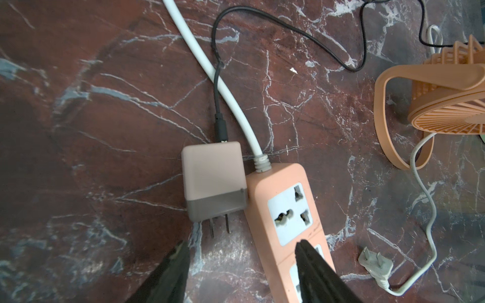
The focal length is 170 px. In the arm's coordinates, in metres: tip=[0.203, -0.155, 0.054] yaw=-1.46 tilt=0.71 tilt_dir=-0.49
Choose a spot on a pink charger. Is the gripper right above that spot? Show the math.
Pink charger: pixel (214, 181)
Spot straight below the gripper: (217, 223)
Offset right in the image ≈ -0.010 m
Offset up in the image ≈ 0.033 m
Image right, in the arm's axes = (cos(yaw), sin(yaw)) = (cos(-1.46), sin(-1.46)) = (0.111, -0.994)
Image up, in the arm's axes = (-sin(yaw), cos(yaw)) = (0.994, 0.111)
Move = offset right × image right + offset up × image up = -0.010 × (0.111, -0.994) + 0.033 × (0.994, 0.111) = (0.032, 0.014) m
Goal = tip + move = (0.203, -0.155) + (0.032, 0.014) = (0.235, -0.141) m
Distance to move = √(0.032² + 0.014²) = 0.035 m
Lined up (within 0.02 m)? 0.035 ≥ 0.02, so no
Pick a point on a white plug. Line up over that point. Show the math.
White plug: pixel (375, 264)
Spot straight below the gripper: (217, 223)
Offset right in the image ≈ 0.170 m
Offset up in the image ≈ -0.056 m
Image right, in the arm's axes = (cos(yaw), sin(yaw)) = (cos(-1.46), sin(-1.46)) = (0.111, -0.994)
Image up, in the arm's axes = (-sin(yaw), cos(yaw)) = (0.994, 0.111)
Move = offset right × image right + offset up × image up = 0.170 × (0.111, -0.994) + (-0.056) × (0.994, 0.111) = (-0.037, -0.175) m
Goal = tip + move = (0.203, -0.155) + (-0.037, -0.175) = (0.166, -0.330) m
Distance to move = √((-0.037)² + (-0.175)²) = 0.179 m
Lined up to begin with (within 0.02 m)? 0.179 ≥ 0.02, so no
